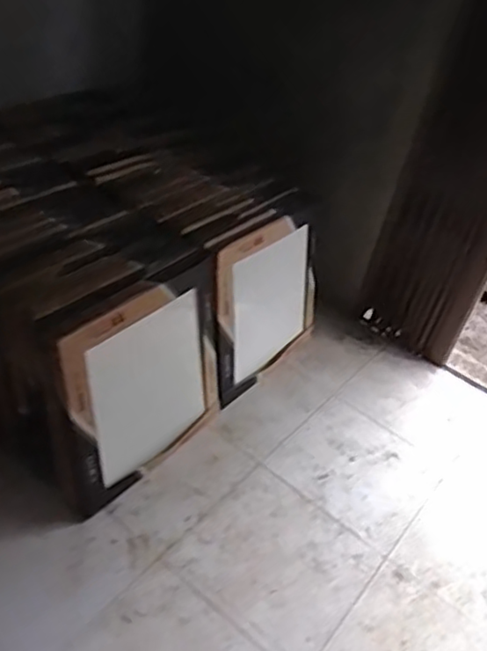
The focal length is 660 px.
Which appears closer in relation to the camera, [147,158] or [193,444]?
[193,444]

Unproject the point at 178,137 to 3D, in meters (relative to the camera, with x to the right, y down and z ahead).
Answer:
(-0.206, -0.598, 2.071)

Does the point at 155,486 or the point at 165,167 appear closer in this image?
the point at 155,486

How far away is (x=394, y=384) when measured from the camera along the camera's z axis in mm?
2147

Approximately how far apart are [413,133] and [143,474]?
4.029 feet

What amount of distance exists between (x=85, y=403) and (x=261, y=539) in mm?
541

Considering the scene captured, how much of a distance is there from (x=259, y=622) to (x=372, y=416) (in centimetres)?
74.6

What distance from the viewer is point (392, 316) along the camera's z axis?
229.5 cm

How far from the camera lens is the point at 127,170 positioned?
193.2cm

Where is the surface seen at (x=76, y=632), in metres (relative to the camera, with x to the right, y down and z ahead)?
(-0.342, 0.624, 1.375)

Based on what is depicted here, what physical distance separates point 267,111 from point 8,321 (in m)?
1.10

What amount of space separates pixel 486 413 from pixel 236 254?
981 mm

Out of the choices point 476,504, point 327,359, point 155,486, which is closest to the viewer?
point 155,486

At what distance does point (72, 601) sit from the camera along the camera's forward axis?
1415 mm

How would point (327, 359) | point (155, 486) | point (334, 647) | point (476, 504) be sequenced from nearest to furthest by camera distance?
point (334, 647)
point (155, 486)
point (476, 504)
point (327, 359)

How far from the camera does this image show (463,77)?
72.34 inches

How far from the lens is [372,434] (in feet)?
6.42

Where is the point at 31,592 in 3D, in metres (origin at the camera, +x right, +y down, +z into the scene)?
(-0.448, 0.559, 1.408)

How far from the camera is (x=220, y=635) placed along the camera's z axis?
1435 mm

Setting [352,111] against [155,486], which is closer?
[155,486]

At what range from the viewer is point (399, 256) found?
2.18 m

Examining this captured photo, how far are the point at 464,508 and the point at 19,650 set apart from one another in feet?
3.76

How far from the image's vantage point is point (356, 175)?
1.95m
